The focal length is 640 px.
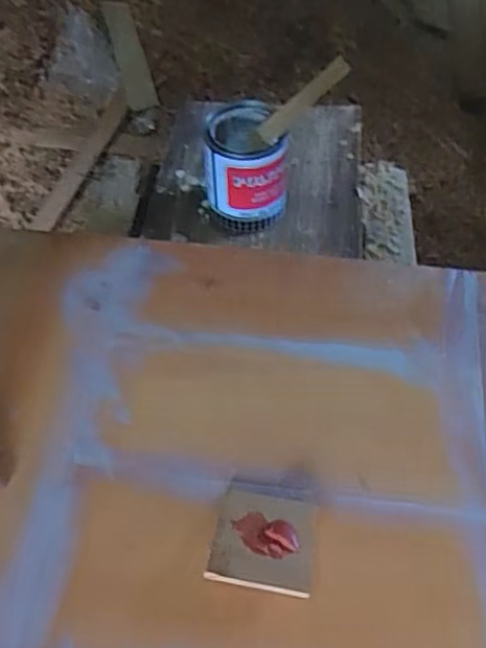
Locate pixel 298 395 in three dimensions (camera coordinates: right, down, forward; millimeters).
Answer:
(58, 74, 663)

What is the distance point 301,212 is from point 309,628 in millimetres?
553

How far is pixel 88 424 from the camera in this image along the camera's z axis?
25.47 inches

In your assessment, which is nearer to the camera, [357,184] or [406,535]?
[406,535]

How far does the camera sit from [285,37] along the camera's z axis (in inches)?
61.46

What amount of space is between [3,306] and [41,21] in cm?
108.5

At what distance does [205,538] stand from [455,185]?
1.25 m

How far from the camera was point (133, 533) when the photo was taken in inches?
22.77

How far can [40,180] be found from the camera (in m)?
1.45

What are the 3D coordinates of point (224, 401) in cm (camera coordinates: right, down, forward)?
(-1.9, 8.0, 66.1)

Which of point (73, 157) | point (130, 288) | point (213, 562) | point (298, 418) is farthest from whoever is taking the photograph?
point (73, 157)

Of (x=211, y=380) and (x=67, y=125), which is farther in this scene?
(x=67, y=125)

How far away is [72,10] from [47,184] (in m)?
0.46

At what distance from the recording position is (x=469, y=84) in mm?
1807

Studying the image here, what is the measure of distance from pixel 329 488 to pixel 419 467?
0.09 m

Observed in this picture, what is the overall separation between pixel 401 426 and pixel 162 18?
131.6cm

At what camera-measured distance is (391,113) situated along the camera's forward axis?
1594 millimetres

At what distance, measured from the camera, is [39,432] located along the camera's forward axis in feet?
2.13

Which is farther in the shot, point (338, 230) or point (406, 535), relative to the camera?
point (338, 230)

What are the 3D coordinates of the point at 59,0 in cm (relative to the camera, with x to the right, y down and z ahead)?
(-45.1, -79.3, 157.6)

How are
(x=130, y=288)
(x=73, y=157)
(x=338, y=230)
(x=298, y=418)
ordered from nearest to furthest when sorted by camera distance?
1. (x=298, y=418)
2. (x=130, y=288)
3. (x=338, y=230)
4. (x=73, y=157)

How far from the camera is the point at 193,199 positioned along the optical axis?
906mm

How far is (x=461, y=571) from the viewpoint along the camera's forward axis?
1.811ft
